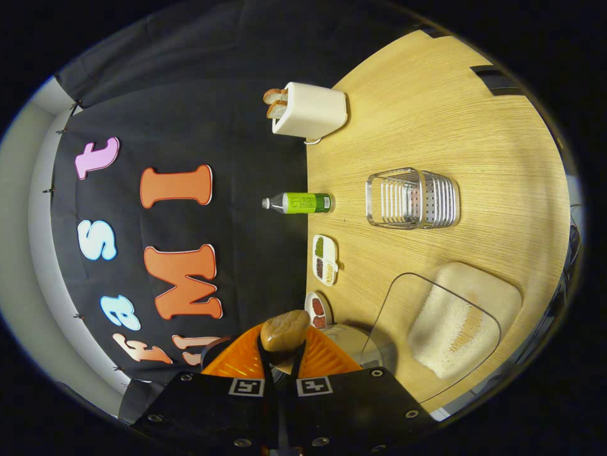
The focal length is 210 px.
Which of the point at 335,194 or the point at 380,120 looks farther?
the point at 335,194

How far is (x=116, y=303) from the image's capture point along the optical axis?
56.5 cm

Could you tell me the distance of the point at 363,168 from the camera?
1.457ft

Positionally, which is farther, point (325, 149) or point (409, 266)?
point (325, 149)

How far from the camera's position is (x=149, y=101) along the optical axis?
51.3 cm

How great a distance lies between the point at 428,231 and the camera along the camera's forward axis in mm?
289

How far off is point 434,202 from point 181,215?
76.1 cm

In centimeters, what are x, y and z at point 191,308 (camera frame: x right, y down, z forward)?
(-46.1, 38.6, 69.5)

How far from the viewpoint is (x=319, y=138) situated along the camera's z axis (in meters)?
0.608

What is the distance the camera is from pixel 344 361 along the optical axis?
0.084 m

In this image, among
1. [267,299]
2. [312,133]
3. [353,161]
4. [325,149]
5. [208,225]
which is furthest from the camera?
[267,299]

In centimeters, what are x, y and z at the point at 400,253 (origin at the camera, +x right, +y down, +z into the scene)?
(19.0, 5.4, 35.8)

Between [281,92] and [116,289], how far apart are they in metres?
1.049

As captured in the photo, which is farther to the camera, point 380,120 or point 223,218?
point 223,218

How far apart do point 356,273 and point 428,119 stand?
1.445 ft

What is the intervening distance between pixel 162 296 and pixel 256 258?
1.486 feet

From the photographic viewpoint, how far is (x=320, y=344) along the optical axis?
4.08 inches

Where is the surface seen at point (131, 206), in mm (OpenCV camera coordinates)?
(-664, -102, 576)

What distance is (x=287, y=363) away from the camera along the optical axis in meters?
0.099

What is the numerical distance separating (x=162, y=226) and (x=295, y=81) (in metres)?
0.904

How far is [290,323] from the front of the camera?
109 millimetres

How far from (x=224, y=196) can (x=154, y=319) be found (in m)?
0.714

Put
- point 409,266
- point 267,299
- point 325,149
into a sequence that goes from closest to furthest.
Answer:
point 409,266, point 325,149, point 267,299
